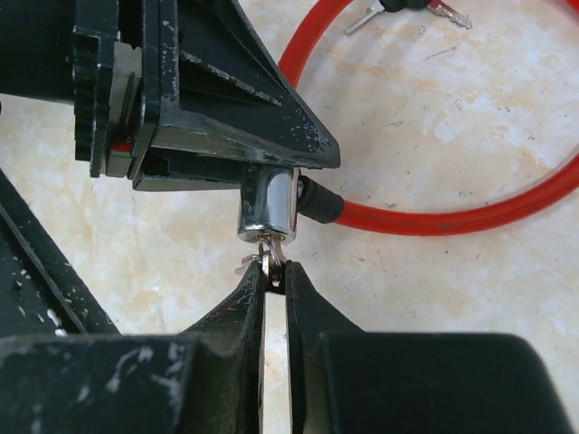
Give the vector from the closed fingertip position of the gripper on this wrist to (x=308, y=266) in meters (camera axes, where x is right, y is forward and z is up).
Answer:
(0.015, 0.073, -0.009)

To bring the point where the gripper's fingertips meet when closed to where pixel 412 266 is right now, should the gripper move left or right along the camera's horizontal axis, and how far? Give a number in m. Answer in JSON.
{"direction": "right", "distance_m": 0.076}

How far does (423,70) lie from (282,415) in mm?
233

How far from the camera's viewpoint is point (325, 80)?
0.245 m

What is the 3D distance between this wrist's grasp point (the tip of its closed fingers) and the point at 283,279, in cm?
3.1

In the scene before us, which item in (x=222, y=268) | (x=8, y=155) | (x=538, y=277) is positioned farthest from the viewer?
(x=8, y=155)

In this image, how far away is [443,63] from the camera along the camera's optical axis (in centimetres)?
22.6

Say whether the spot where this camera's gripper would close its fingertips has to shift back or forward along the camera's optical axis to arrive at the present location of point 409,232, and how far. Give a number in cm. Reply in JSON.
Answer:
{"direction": "forward", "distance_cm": 4.4}

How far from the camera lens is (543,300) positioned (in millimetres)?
187

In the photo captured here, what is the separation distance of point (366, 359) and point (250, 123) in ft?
0.371

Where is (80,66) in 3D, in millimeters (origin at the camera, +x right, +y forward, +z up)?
(-56, 93, 41)

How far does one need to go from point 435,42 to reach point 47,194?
0.314m

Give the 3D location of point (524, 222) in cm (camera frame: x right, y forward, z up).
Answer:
(13.2, 19.7, -0.2)

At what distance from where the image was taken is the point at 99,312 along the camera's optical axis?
0.256m

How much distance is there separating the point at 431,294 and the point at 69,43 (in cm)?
20.1

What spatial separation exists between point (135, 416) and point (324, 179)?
20.9 cm

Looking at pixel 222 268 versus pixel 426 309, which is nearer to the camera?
pixel 426 309

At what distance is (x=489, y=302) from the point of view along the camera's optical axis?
193 mm

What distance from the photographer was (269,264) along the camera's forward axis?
0.136 m

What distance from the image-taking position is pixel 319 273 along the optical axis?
21.9 centimetres

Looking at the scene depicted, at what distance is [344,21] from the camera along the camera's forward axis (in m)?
0.251

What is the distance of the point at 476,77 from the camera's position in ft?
0.720

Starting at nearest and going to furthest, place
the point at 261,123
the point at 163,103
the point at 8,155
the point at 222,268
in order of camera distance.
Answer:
the point at 163,103
the point at 261,123
the point at 222,268
the point at 8,155

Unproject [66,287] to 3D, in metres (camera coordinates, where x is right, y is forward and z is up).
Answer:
(-0.170, 0.267, -0.052)

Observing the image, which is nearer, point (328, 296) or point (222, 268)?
point (328, 296)

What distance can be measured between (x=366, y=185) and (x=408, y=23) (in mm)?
117
